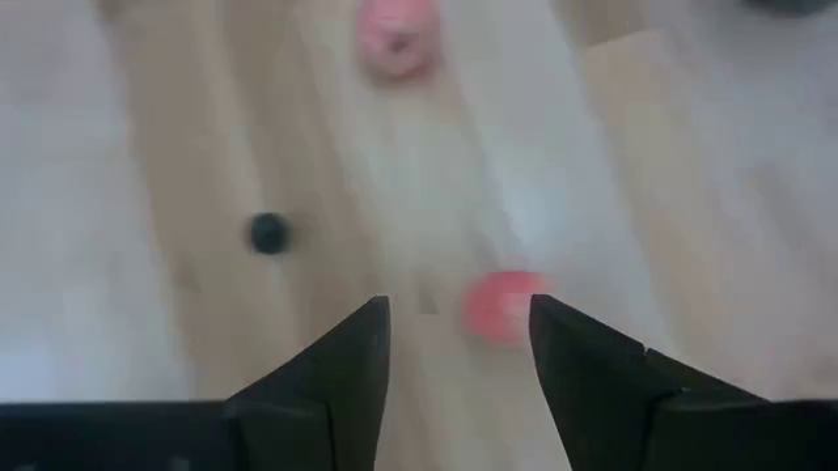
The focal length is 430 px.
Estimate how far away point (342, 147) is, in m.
0.163
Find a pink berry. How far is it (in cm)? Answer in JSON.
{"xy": [503, 305], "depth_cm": 13.3}
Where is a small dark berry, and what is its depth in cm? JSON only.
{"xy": [269, 234], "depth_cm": 15.3}
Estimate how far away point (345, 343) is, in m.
0.077
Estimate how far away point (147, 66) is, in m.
0.170
